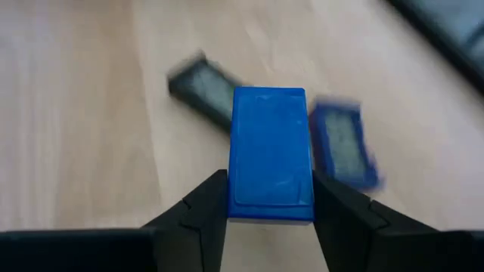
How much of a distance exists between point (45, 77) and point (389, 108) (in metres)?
0.26

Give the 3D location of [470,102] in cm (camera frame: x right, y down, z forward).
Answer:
(22.2, -3.4, 23.6)

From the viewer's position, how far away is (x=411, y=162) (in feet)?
0.59

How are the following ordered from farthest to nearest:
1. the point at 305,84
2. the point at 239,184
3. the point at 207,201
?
the point at 305,84, the point at 239,184, the point at 207,201

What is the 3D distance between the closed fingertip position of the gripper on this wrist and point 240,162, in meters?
0.02

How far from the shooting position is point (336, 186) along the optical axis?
8.4 cm

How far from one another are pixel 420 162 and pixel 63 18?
298 millimetres

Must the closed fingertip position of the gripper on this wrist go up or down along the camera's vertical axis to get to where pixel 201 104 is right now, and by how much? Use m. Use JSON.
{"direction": "up", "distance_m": 0.039}

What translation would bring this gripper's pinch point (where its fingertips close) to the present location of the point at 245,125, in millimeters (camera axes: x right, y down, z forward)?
(-10, -24, 1)

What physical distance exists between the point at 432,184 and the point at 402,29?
21.5 centimetres

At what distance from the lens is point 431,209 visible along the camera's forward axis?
6.29 inches

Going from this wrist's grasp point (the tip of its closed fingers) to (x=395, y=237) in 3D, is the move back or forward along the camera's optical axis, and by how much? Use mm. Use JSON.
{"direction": "back", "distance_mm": 58}

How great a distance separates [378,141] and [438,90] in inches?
4.55

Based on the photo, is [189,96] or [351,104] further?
[351,104]

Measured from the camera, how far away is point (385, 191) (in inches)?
6.33

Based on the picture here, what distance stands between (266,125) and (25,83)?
15.7 centimetres

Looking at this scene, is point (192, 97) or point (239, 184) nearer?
point (239, 184)

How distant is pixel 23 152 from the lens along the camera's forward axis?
0.423 ft

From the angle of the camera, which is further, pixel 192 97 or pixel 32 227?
pixel 192 97

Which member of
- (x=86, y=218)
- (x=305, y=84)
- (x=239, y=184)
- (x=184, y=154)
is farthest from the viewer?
(x=305, y=84)

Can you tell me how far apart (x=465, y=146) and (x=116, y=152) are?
26.3 cm

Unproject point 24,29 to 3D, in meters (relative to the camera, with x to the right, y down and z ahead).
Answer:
(-0.161, -0.079, 0.177)

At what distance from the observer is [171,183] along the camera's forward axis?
0.446 ft

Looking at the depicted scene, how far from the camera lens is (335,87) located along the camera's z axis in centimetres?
21.0

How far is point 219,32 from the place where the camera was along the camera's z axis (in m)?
0.22

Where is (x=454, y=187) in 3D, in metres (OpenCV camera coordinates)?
(0.152, 0.036, 0.174)

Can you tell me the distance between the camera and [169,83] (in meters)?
0.16
